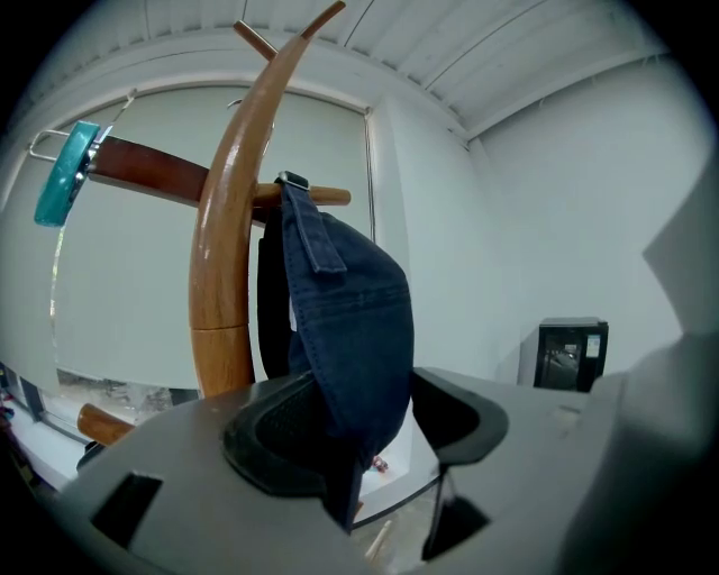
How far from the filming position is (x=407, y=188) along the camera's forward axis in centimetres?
71.0

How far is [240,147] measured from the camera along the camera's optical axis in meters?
0.08

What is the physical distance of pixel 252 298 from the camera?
0.56 m

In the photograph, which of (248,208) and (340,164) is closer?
(248,208)

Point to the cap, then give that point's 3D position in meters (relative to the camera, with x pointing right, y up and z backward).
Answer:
[347, 327], at (-0.007, -0.021, -0.084)

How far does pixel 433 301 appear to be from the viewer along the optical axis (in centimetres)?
70.6

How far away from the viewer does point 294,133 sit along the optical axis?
0.70 meters

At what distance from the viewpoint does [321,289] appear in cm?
8.3

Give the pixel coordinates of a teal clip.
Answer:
[62,169]

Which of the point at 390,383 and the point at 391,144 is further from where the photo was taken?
the point at 391,144

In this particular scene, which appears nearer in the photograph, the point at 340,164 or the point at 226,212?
the point at 226,212

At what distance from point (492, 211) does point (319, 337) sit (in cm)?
167.1

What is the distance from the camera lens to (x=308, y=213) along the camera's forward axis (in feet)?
0.30

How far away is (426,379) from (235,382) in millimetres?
103

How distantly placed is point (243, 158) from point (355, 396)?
0.499 ft

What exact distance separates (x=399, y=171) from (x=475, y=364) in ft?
3.82

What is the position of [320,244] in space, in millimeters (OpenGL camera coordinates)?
(-22, 22, -88)

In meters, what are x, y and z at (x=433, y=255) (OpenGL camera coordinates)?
(0.328, 0.137, -0.735)

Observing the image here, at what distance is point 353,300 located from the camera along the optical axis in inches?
3.47
